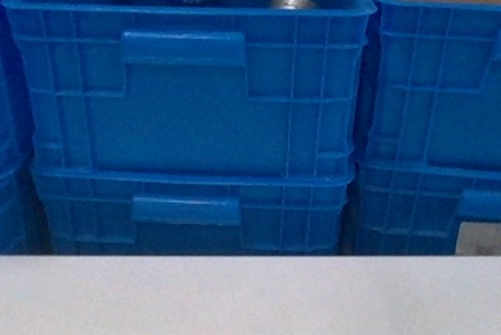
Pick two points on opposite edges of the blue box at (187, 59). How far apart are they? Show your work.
Physical span ≈ 28.9 cm
Edges: (24, 58), (357, 61)
Apparent span = √((357 − 24)² + (61 − 58)²) = 333 px
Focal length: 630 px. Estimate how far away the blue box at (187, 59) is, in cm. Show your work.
Distance = focal length × physical span / apparent span = 630 × 28.9 / 333 = 54.7 cm
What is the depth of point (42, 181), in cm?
60.6
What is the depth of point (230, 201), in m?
0.59
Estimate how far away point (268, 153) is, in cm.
58.1
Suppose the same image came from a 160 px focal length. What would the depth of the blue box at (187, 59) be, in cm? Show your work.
Distance = focal length × physical span / apparent span = 160 × 28.9 / 333 = 13.9 cm
